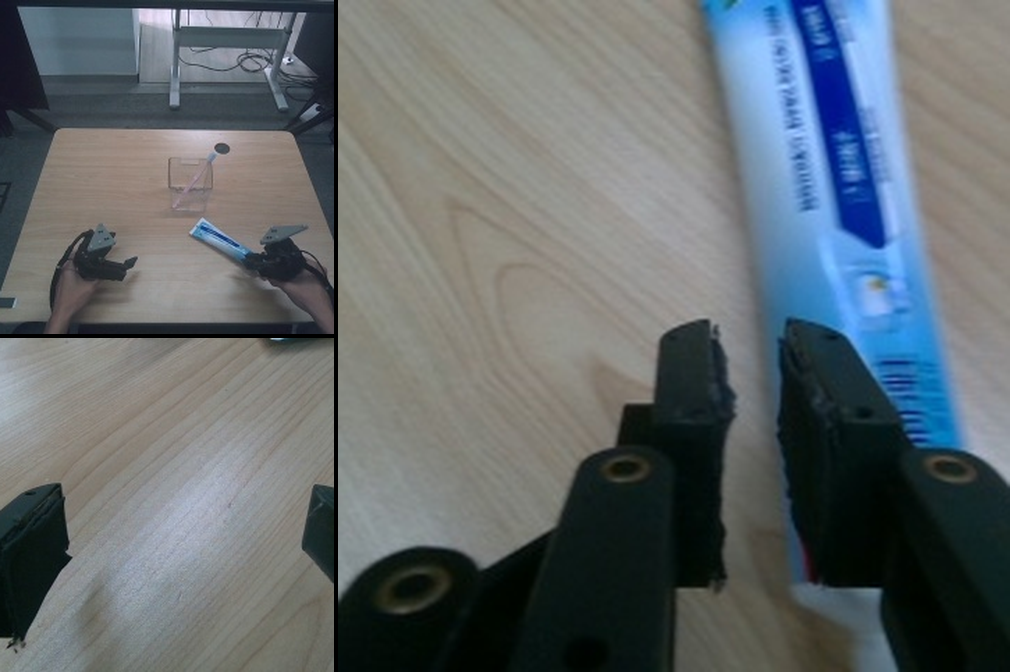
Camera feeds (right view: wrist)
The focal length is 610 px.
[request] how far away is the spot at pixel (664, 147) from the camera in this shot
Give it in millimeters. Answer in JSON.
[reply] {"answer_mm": 183}
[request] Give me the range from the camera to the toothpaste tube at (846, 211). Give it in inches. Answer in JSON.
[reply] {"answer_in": 5.5}
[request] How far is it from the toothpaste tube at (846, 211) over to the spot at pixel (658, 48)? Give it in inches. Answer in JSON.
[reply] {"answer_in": 3.8}
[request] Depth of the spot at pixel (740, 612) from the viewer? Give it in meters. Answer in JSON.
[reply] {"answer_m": 0.137}
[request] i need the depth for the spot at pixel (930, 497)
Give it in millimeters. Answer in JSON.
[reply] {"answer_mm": 65}
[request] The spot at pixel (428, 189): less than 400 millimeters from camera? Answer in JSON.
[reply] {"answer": true}
